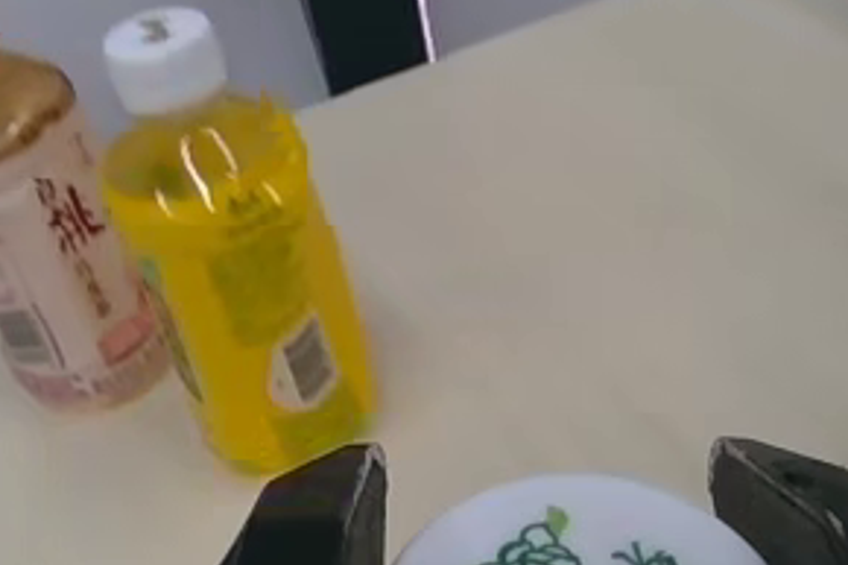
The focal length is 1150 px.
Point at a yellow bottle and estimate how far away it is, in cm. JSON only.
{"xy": [209, 191], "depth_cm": 31.5}
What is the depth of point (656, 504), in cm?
8.7
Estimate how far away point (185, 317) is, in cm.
33.8
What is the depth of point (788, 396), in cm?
38.3
